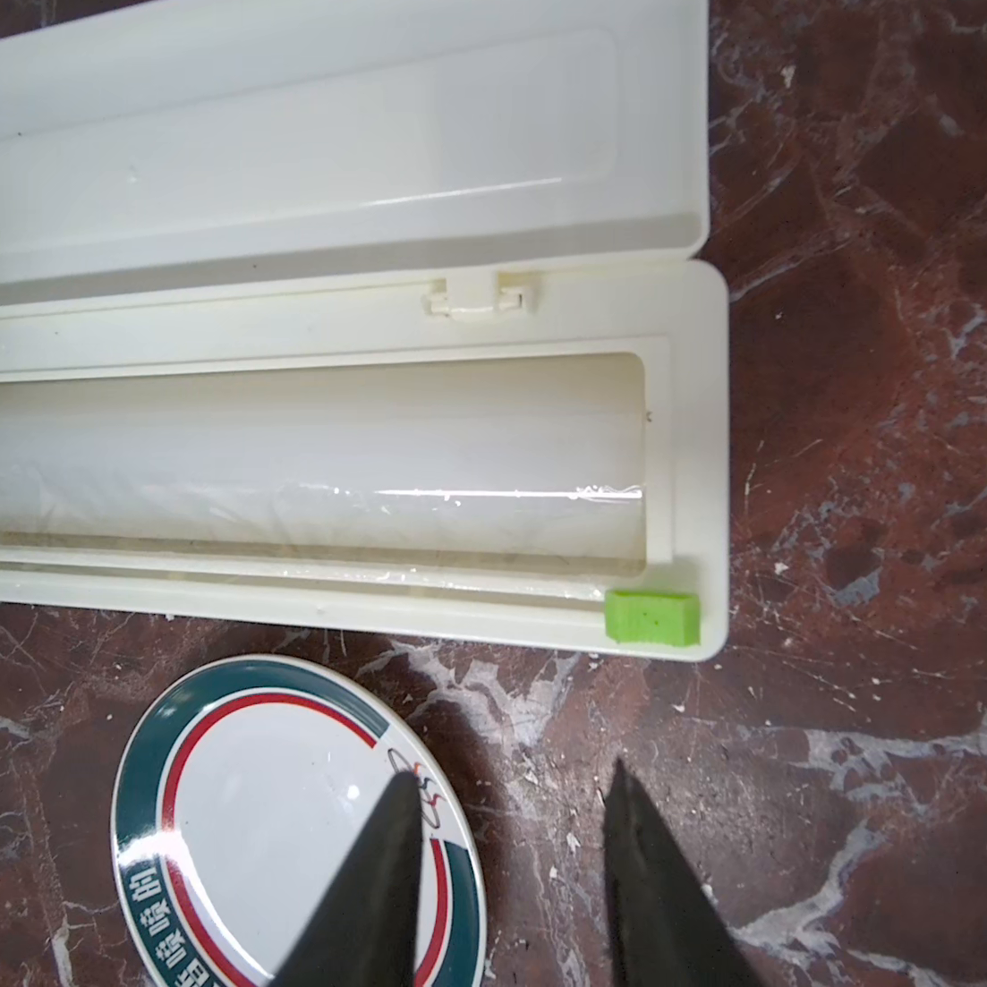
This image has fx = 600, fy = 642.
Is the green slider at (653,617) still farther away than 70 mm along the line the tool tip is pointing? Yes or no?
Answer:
no
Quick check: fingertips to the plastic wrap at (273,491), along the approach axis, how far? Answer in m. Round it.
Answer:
about 0.10 m
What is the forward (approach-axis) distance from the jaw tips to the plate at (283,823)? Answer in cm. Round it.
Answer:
about 11 cm
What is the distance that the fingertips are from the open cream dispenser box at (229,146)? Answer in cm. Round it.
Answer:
about 18 cm
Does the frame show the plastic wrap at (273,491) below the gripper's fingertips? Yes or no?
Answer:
no
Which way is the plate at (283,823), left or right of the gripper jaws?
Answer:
left
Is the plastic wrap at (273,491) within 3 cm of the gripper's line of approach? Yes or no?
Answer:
no
